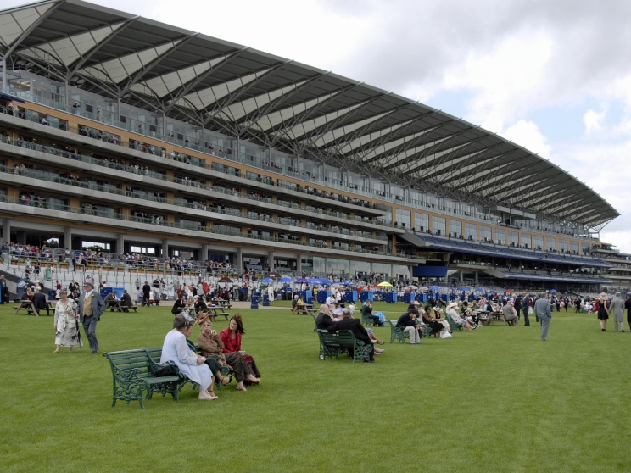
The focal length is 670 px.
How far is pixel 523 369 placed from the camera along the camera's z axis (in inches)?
524

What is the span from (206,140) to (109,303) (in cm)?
4046

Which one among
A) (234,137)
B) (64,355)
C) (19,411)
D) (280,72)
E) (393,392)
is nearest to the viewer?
(19,411)

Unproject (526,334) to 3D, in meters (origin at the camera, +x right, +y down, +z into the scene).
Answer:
(7.60, 3.53, 24.03)

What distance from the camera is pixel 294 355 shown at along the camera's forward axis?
50.7 ft

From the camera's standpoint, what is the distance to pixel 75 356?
48.0ft

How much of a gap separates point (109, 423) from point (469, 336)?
54.3ft

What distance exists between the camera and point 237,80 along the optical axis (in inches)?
2348

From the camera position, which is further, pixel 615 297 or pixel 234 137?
pixel 234 137

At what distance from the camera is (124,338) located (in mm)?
18980

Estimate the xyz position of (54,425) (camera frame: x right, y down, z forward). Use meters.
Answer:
(-3.08, 2.23, 8.00)

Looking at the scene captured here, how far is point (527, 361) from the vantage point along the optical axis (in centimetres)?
1471

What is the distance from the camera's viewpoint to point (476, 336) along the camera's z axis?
22.3 metres

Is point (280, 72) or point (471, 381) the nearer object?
point (471, 381)

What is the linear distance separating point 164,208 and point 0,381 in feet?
167

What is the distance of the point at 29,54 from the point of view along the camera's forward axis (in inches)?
2048

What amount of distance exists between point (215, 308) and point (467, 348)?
509 inches

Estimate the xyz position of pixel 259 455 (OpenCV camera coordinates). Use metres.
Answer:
(-0.56, 2.19, 6.71)

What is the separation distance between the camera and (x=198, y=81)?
57353 millimetres

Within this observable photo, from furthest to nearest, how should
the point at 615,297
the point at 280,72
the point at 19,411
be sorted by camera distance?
1. the point at 280,72
2. the point at 615,297
3. the point at 19,411

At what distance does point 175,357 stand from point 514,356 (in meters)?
9.03

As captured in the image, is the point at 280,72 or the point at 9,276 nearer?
the point at 9,276

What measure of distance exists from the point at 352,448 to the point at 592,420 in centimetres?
340
